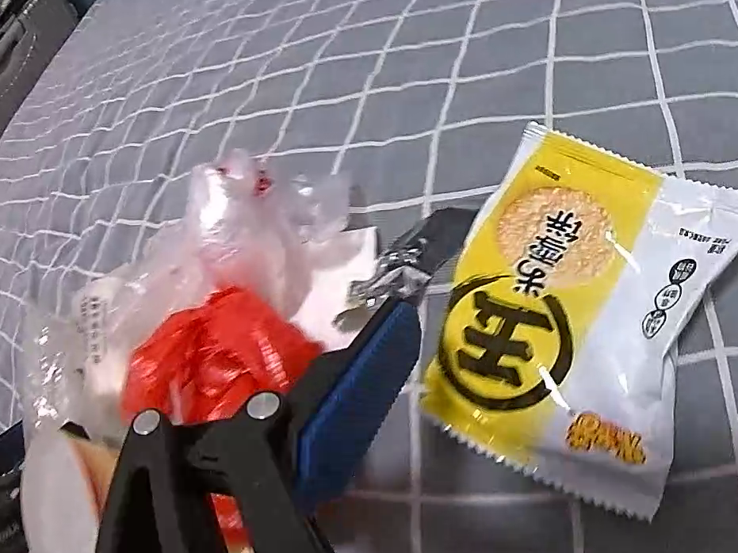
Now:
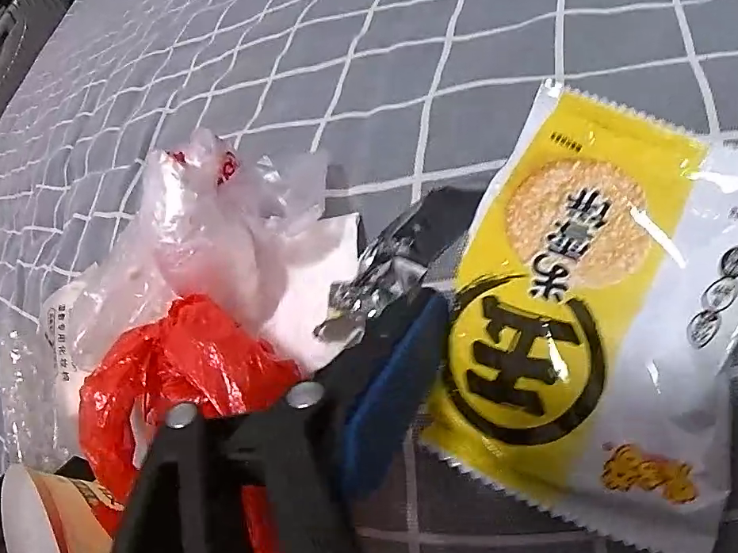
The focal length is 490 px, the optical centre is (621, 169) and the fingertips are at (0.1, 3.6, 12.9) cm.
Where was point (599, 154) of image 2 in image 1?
[574, 184]
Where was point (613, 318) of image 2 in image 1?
[581, 311]
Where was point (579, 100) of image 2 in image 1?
[559, 139]
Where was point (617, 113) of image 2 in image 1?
[590, 151]
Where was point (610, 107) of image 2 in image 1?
[585, 145]
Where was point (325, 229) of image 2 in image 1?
[347, 239]
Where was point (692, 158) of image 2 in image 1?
[650, 187]
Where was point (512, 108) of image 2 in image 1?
[506, 143]
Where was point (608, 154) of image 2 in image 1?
[581, 183]
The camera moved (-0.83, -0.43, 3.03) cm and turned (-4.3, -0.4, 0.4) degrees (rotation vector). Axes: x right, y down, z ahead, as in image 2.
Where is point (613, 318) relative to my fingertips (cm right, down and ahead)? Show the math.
In image 1: (581, 311)
Lens distortion: small
Without the rotation = (581, 311) rotated by (4.3, 0.4, -0.4) degrees = (586, 272)
Shift in y = 272 − 318 = -46 px
Pixels from centre = 272 − 169 = 103 px
Depth = (focal length × move down − pixels from centre × move ahead) ÷ shift = (490 × (-0.43) − 103 × 3.03) ÷ (-46) = (-210.7 − 312.09) ÷ (-46) = -522.79 ÷ (-46) = 11.4 cm
Right of the camera = (x − centre x) × depth ÷ focal length = (613 − 621) × 11.4 ÷ 490 = -0.2 cm
Down from the camera = (y − centre y) × depth ÷ focal length = (318 − 169) × 11.4 ÷ 490 = 3.5 cm
From the fingertips = (right, down, depth) − fingertips = (-0.2, 3.5, 11.4) − (0.1, 3.6, 12.9) = (-0.3, -0.1, -1.5) cm
Is that point where the fingertips would close? yes
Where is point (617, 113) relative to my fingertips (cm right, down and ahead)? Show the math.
In image 1: (590, 151)
Lens distortion: small
Without the rotation = (590, 151) rotated by (4.3, 0.4, -0.4) degrees = (593, 114)
Shift in x = 593 − 617 = -24 px
Pixels from centre = 593 − 621 = -28 px
Depth = (focal length × move right − pixels from centre × move ahead) ÷ shift = (490 × (-0.83) − (-28) × 3.03) ÷ (-24) = (-406.7 − (-84.84)) ÷ (-24) = -321.86 ÷ (-24) = 13.4 cm
Right of the camera = (x − centre x) × depth ÷ focal length = (617 − 621) × 13.4 ÷ 490 = -0.1 cm
Down from the camera = (y − centre y) × depth ÷ focal length = (113 − 169) × 13.4 ÷ 490 = -1.5 cm
From the fingertips = (right, down, depth) − fingertips = (-0.1, -1.5, 13.4) − (0.1, 3.6, 12.9) = (-0.2, -5.1, 0.5) cm
Is that point where the fingertips would close? no
